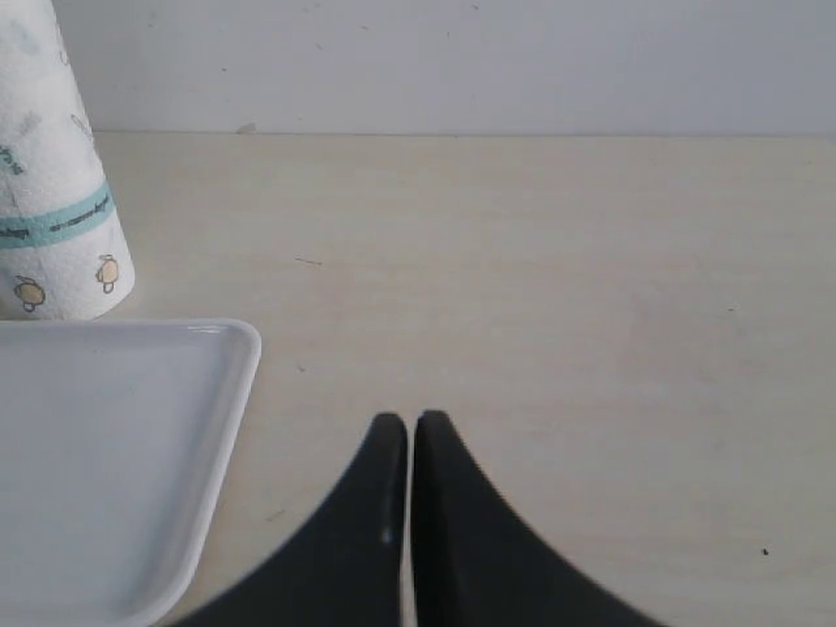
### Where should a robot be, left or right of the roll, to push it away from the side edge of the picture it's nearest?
Left.

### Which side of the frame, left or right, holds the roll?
Left.

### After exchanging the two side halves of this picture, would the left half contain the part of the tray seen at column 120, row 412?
No.

